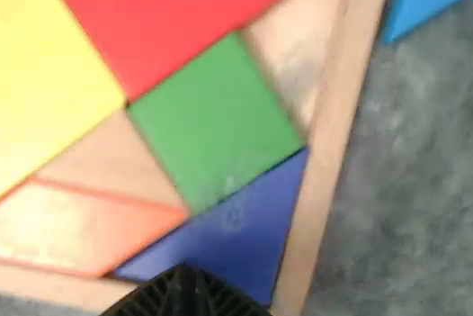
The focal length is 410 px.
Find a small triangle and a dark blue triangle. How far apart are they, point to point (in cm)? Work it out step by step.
Small triangle: at (411, 11), depth ≈ 10.7 cm
Dark blue triangle: at (236, 238), depth ≈ 12.0 cm
Difference across the image ≈ 7.5 cm
Depth difference = 12.0 - 10.7 = 1.3 cm
Total distance = √(difference across the image² + depth difference²) = √(7.5² + 1.3²) = 7.6 cm
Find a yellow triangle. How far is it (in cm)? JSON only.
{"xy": [24, 89], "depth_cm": 11.3}
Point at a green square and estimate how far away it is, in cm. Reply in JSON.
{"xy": [212, 120], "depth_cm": 11.3}
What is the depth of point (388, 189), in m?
0.124
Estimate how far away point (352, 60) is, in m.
0.110
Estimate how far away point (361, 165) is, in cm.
12.3
